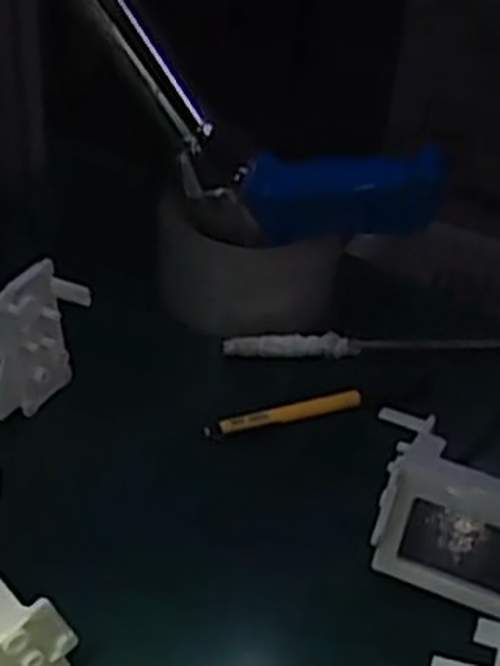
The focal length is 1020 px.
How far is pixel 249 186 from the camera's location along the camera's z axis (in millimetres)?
581

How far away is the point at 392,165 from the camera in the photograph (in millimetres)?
542

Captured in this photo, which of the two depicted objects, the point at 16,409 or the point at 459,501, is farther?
the point at 16,409

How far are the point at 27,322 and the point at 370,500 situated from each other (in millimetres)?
193

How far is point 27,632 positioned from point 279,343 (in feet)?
0.86

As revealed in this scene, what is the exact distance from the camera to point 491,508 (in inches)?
17.31

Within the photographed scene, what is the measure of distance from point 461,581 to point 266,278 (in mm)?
217

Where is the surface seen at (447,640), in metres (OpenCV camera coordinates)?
(0.088, 0.136, 0.447)

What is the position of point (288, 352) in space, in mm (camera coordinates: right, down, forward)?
(22, 12, 588)

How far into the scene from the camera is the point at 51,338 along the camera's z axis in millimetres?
532

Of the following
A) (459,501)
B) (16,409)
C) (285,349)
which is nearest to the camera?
(459,501)

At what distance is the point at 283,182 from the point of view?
0.57 m

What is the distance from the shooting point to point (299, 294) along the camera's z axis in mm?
608

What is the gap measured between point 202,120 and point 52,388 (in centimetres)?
16.8

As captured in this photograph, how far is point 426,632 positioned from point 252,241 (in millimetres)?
239

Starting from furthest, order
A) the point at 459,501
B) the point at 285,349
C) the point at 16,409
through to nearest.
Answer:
the point at 285,349, the point at 16,409, the point at 459,501

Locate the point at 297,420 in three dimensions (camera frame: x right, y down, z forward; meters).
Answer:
(0.025, 0.047, 0.543)

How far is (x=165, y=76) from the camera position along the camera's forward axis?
0.55m

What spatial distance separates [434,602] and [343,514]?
70 millimetres

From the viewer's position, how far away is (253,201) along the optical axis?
0.58 m

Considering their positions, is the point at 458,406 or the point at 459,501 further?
the point at 458,406

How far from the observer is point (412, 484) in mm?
444
